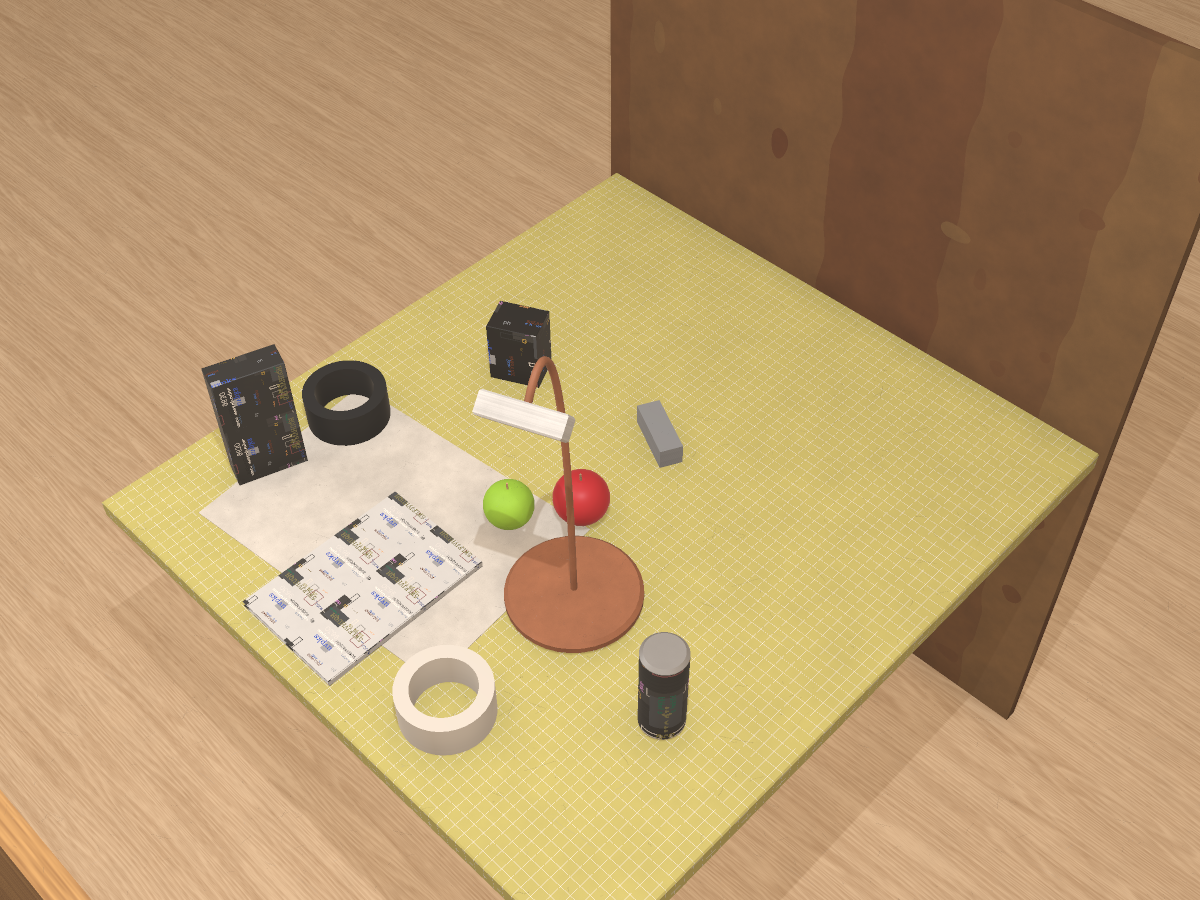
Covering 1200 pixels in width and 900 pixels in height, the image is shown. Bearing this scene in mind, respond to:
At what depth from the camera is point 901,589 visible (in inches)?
66.23

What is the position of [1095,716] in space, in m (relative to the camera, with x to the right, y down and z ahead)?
(0.791, 0.426, 2.285)

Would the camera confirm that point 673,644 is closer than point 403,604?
Yes

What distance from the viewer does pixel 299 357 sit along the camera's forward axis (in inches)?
112.31

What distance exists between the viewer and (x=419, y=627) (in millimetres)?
1650

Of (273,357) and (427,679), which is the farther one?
(273,357)

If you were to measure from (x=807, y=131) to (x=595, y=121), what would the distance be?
1571mm

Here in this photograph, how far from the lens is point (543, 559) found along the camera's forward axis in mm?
1692

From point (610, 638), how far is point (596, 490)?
0.188 metres

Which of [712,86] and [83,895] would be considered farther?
[712,86]

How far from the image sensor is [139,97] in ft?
11.365

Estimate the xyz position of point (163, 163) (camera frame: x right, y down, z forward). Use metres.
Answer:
(-1.002, -0.658, 3.286)

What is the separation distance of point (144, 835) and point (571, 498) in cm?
105.1

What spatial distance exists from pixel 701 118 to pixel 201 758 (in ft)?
4.085

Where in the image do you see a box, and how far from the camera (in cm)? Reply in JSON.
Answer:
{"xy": [255, 413], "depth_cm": 172.7}

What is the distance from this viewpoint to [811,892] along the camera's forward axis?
209.0 cm

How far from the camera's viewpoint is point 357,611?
5.430 ft

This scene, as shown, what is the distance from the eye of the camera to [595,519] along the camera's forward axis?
1.722 m
